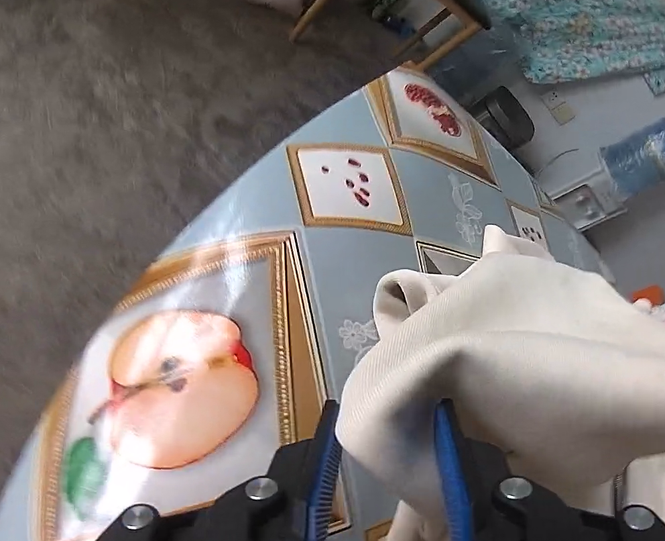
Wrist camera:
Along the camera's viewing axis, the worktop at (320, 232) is 20.1 centimeters out.
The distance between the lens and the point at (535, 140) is 173.7 centimeters.
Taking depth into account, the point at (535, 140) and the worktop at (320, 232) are 191.3 centimeters apart.
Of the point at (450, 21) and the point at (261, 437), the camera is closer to the point at (261, 437).
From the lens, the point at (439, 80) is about 155.2 centimeters away.
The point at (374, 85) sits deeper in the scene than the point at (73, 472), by 19.3 centimeters.
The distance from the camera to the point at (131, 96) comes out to 73.5 centimeters.
